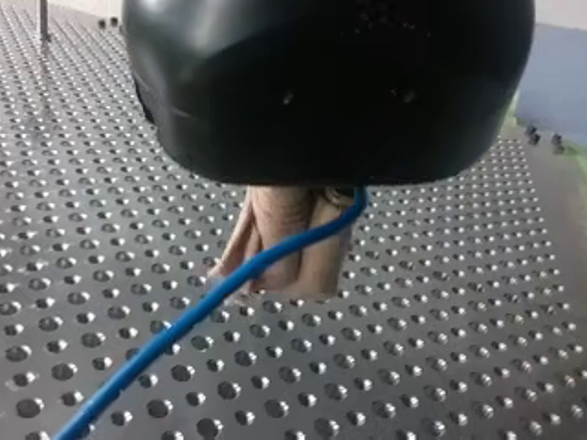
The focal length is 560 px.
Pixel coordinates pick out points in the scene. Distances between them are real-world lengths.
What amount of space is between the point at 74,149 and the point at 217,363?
0.218 metres

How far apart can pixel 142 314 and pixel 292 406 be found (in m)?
0.080

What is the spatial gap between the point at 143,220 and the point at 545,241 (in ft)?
0.918

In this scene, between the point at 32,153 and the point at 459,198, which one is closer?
the point at 32,153

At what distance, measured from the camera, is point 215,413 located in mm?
208

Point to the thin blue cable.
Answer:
(188, 323)

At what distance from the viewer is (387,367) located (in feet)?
0.828

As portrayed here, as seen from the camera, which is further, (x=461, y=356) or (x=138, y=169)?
(x=138, y=169)

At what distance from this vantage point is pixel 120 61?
1.899ft

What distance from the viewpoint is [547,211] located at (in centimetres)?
45.7

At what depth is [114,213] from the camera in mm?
318

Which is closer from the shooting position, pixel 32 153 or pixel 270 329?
pixel 270 329

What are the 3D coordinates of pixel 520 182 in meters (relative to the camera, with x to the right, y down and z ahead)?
(0.199, -0.033, 0.504)

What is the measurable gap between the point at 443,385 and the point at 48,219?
0.221 metres

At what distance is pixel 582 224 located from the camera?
44.7 centimetres

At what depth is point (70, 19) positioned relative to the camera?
2.284 feet

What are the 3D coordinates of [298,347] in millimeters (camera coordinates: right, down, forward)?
(2, 59, 255)

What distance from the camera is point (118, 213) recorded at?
1.045 feet
